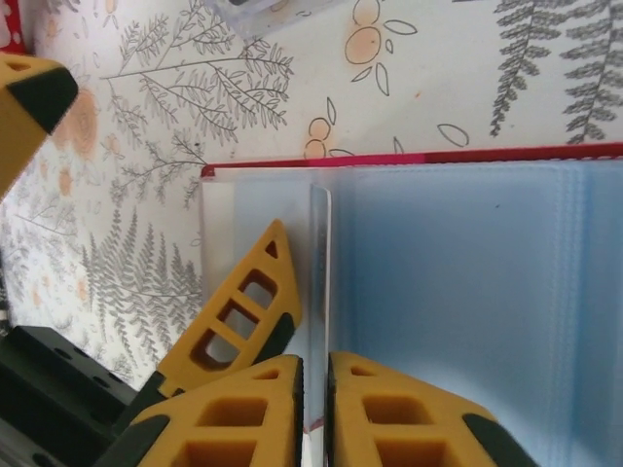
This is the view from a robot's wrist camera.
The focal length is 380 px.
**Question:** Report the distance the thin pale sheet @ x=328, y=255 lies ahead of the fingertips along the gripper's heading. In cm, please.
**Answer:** 4.4

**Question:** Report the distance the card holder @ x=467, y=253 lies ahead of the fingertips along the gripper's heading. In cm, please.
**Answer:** 1.9

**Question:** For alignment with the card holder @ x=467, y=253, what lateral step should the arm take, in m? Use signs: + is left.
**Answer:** -0.040

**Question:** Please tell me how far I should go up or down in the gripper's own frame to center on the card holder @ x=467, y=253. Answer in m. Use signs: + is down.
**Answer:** -0.023

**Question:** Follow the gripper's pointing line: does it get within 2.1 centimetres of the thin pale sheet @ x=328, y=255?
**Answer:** yep

